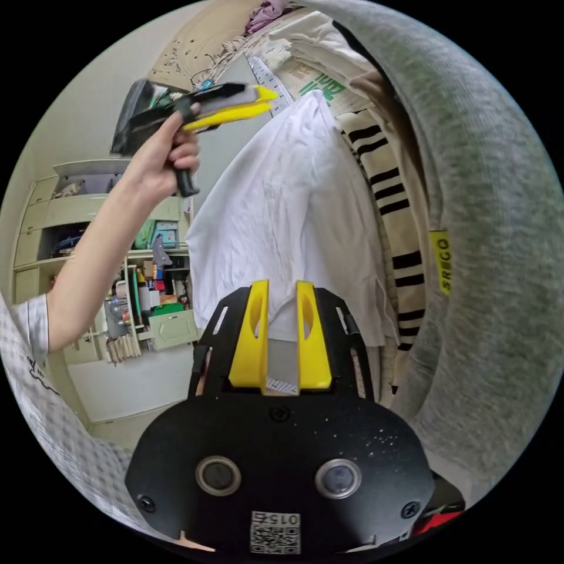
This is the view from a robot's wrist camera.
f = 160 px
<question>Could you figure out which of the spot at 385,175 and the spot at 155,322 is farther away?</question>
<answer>The spot at 155,322.</answer>
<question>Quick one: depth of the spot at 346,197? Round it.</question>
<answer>The camera is 0.17m from the spot at 346,197.</answer>
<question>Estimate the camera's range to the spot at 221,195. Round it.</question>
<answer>It's 0.33m away.</answer>
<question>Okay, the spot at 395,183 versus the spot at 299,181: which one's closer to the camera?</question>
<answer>It looks like the spot at 395,183 is nearer.</answer>
